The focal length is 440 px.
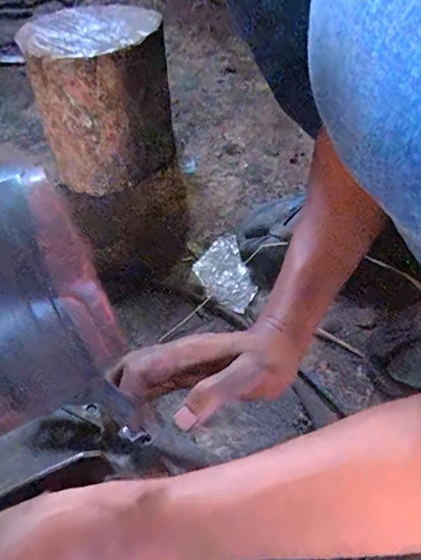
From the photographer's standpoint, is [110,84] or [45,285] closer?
[45,285]

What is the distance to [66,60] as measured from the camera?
553 mm

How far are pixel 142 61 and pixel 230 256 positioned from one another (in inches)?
11.23

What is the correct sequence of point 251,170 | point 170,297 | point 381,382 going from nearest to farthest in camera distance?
point 381,382, point 170,297, point 251,170

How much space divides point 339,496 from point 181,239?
0.45 m

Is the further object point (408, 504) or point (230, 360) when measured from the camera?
point (230, 360)

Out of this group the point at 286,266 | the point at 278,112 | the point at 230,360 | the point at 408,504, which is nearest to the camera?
the point at 408,504

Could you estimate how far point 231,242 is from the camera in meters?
0.59

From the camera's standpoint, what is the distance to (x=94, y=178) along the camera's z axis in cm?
67.2

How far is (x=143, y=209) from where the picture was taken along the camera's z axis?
0.67 meters

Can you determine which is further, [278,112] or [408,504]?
[278,112]

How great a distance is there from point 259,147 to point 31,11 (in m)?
0.91

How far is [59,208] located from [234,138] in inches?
25.43

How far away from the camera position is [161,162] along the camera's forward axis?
732 mm

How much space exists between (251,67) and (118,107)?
417 millimetres

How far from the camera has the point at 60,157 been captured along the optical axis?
0.67m

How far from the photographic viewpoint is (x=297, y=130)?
74.6 cm

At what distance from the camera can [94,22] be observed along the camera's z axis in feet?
2.06

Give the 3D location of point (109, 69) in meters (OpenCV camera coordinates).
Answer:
(-0.124, -0.260, 0.564)

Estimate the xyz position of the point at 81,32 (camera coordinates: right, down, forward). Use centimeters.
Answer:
(-16.8, -32.4, 60.1)

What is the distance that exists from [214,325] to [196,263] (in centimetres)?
9.5

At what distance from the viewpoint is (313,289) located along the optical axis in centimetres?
35.0

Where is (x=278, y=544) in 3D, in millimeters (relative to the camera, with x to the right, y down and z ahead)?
(36, 139, 224)
